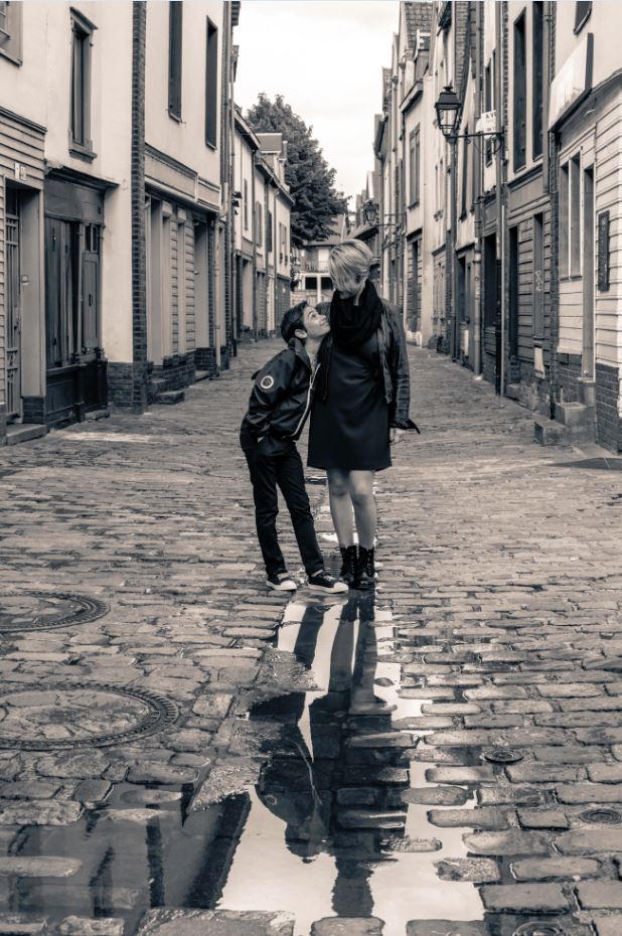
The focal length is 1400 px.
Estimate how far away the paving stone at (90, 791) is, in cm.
413.3
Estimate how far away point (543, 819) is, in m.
3.883
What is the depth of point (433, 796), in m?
4.109
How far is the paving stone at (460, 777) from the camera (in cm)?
429.7
